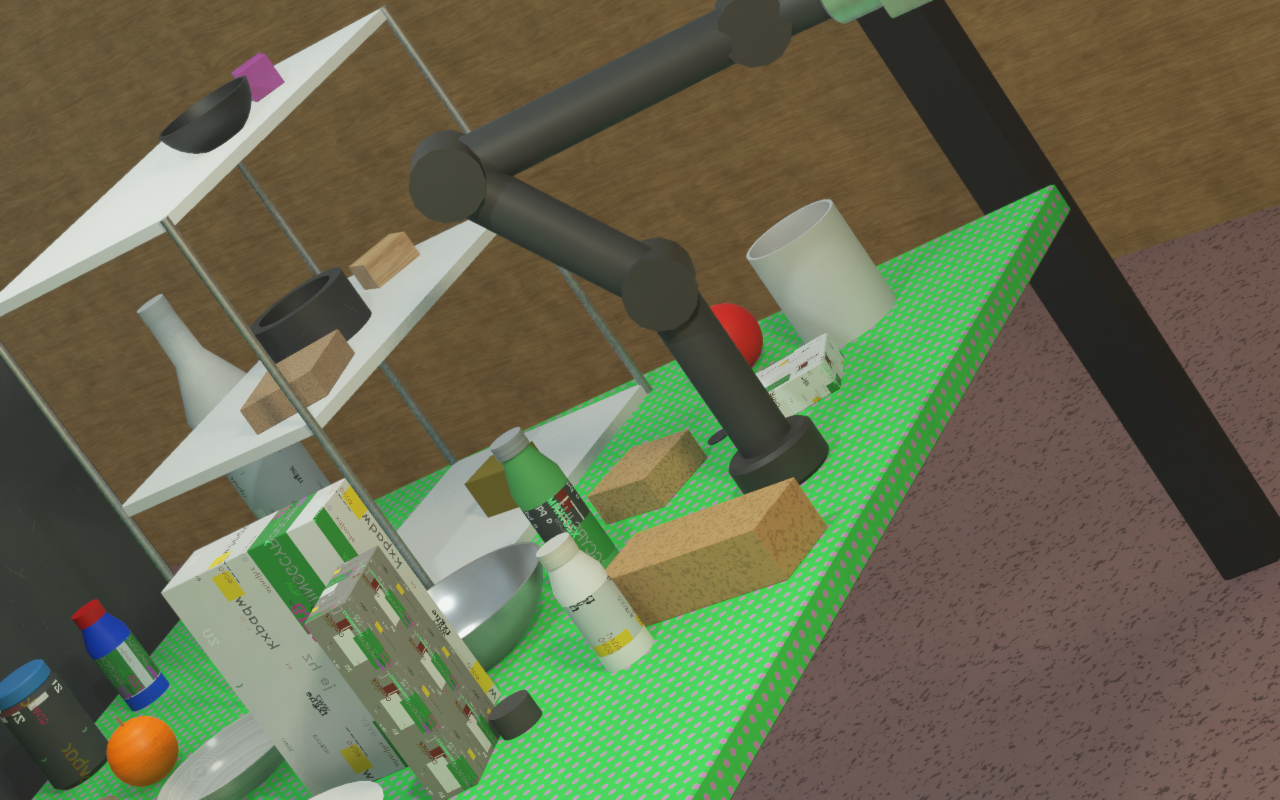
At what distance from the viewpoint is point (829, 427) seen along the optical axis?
312.8 centimetres

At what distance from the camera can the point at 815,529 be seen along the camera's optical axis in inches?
114.49

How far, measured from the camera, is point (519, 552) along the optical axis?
3187mm

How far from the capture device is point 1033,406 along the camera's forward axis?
18.811ft

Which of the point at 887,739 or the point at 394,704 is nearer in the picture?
the point at 394,704

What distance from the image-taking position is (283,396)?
325.6 cm

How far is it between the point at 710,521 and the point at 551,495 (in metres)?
0.215

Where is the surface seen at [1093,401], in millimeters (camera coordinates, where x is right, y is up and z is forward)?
(659, -2, 5597)

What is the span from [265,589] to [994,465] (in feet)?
9.028

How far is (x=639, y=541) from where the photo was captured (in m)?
2.997

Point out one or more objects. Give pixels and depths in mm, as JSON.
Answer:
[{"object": "bottle", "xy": [594, 604], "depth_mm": 2904}, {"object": "jar", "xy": [51, 725], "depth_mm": 3525}]

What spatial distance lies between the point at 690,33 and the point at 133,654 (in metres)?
0.945

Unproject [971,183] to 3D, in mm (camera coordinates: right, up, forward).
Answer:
(395, 258, 4597)

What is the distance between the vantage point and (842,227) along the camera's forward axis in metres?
3.295

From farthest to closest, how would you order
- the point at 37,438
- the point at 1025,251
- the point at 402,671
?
the point at 37,438 > the point at 1025,251 > the point at 402,671

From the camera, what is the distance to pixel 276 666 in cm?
301.9

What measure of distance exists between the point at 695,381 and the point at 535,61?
3.583m

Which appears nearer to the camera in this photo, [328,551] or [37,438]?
[328,551]
